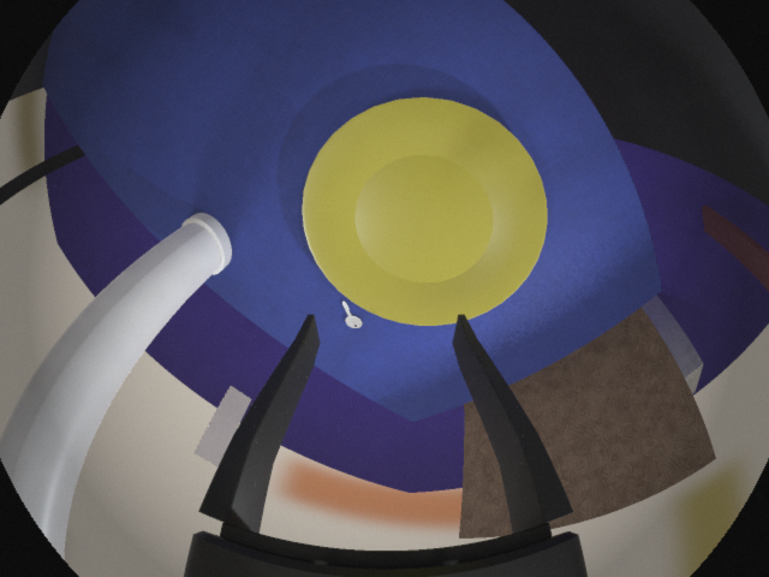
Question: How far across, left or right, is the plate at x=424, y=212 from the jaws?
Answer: I'd say 3.7 centimetres to the right.

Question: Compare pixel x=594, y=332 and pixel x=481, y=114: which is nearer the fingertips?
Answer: Should be pixel x=481, y=114.

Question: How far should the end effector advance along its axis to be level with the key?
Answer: Close to 15.6 centimetres.

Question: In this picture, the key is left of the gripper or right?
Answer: Hmm, left.

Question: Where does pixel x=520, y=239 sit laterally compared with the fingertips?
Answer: Something like 13.0 centimetres to the right.

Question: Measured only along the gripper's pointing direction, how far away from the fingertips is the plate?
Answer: 12.8 centimetres.

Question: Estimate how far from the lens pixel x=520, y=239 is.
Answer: 22.7 centimetres from the camera.

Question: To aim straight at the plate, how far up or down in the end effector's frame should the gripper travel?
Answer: Target offset 3.4 centimetres up.

